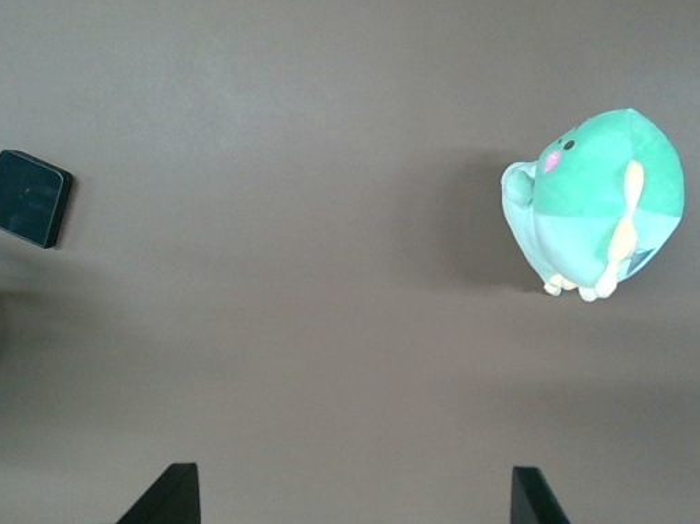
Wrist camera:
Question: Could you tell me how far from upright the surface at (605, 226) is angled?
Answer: 62 degrees

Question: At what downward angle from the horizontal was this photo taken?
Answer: 79 degrees

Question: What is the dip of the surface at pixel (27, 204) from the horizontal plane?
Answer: 0 degrees

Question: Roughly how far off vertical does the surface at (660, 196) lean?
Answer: 69 degrees

